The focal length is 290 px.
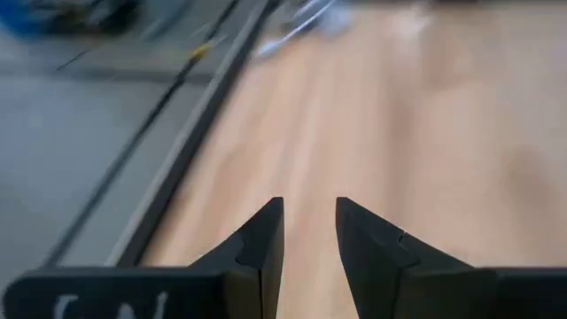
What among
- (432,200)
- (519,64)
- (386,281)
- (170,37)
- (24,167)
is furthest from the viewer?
(170,37)

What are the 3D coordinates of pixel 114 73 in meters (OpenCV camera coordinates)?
(-1.269, -0.653, 2.108)

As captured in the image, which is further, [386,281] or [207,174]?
[207,174]

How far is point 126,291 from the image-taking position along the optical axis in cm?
3.5

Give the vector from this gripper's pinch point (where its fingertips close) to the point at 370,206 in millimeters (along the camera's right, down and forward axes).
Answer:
(81, 29, 198)

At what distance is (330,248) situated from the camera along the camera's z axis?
0.288 meters

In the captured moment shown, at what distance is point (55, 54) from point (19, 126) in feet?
2.785

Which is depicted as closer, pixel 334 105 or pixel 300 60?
pixel 334 105

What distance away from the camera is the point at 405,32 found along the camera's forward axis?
47.9cm

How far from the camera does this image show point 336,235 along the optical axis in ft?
0.968

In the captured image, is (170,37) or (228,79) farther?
(170,37)

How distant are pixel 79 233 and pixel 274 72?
139.8cm

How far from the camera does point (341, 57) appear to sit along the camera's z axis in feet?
1.530

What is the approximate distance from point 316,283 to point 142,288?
0.853ft

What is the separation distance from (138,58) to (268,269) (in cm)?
252.6

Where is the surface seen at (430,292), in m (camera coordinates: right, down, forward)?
(0.024, 0.022, 0.047)

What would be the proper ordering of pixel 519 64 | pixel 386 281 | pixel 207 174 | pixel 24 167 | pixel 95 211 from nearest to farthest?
pixel 386 281 → pixel 207 174 → pixel 519 64 → pixel 95 211 → pixel 24 167

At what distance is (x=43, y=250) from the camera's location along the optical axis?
51.85 inches

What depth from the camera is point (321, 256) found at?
28.5 centimetres

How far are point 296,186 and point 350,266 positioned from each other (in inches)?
9.81

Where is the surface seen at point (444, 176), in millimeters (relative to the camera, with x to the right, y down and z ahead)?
(175, 16, 315)

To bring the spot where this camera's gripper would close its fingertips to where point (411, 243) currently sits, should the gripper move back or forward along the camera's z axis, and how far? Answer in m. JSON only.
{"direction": "back", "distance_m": 0.042}

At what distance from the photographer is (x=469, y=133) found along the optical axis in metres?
0.344

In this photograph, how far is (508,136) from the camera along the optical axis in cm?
33.3

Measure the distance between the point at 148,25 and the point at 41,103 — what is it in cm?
105.4

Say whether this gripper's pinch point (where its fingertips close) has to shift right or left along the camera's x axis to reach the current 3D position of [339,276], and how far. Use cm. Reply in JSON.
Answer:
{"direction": "right", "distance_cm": 4.1}

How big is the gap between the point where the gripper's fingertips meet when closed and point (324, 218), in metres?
0.205
